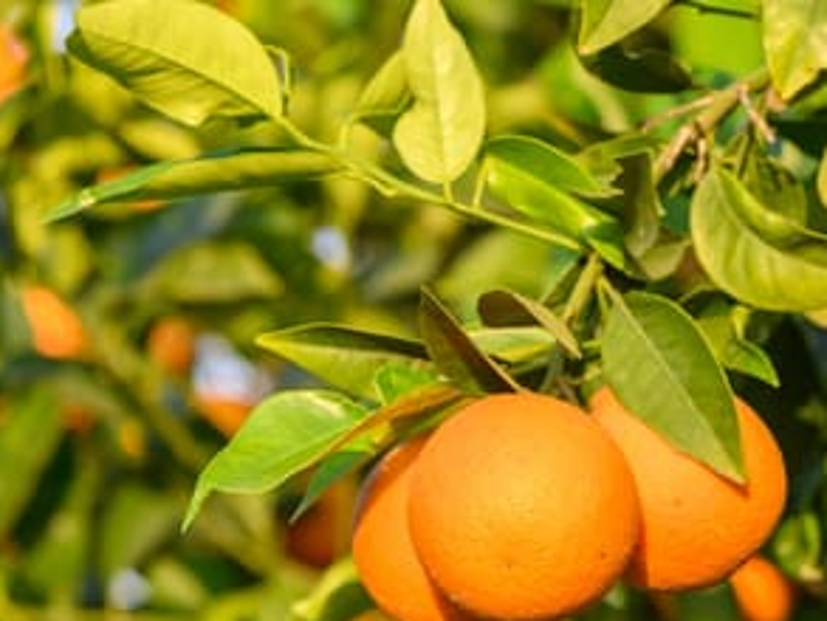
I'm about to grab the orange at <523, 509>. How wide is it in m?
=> ~0.070 metres.
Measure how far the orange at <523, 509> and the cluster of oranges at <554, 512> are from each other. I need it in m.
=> ~0.010 metres.
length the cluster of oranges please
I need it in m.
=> ~0.134 metres.
